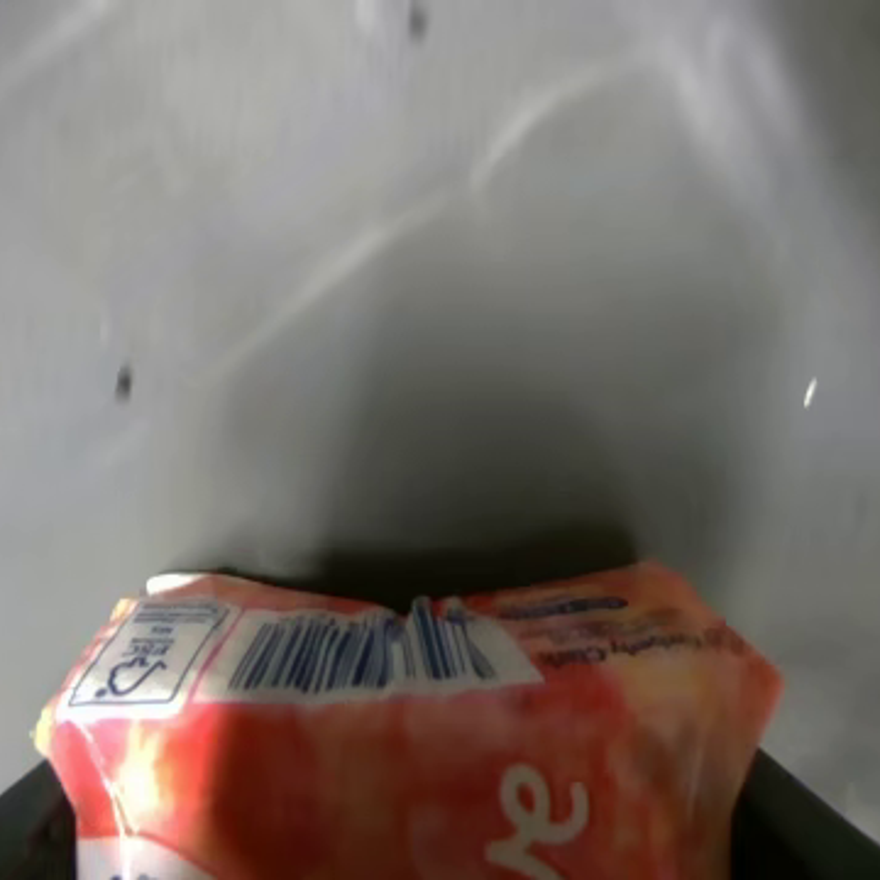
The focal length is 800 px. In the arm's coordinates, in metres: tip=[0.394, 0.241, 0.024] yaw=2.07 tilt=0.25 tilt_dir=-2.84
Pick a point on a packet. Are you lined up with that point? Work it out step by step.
Packet: pixel (292, 734)
Going straight down, the gripper lands at: (404, 699)
Gap right in the picture: about -0.010 m
Gap up in the picture: about 0.018 m, ignoring height (the point only appears below the landing spot because of the viewpoint)
Picture right, in the arm's axes = (cos(yaw), sin(yaw)) = (cos(2.07), sin(2.07)) = (-0.479, 0.878)
Picture up, in the arm's axes = (-sin(yaw), cos(yaw)) = (-0.878, -0.479)
Move = gap right * picture right + gap up * picture up = -0.010 * (-0.479, 0.878) + 0.018 * (-0.878, -0.479) = (-0.011, -0.017) m
Goal = tip + move = (0.394, 0.241) + (-0.011, -0.017) = (0.383, 0.224) m
Distance to move = sqrt((-0.011)^2 + (-0.017)^2) = 0.02025 m
Lined up (within 0.02 m)? 0.02025 >= 0.02, so no
